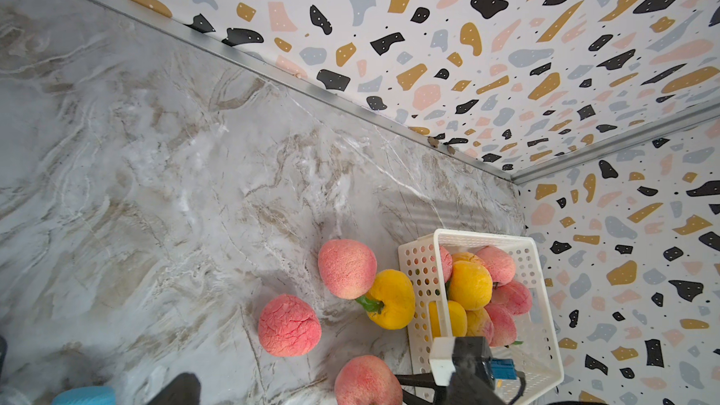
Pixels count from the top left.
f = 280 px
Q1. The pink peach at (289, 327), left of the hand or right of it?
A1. Left

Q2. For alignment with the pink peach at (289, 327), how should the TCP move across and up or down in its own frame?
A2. 0.035 m left / 0.120 m down

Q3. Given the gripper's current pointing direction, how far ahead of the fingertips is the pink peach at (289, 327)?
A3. ~0.141 m

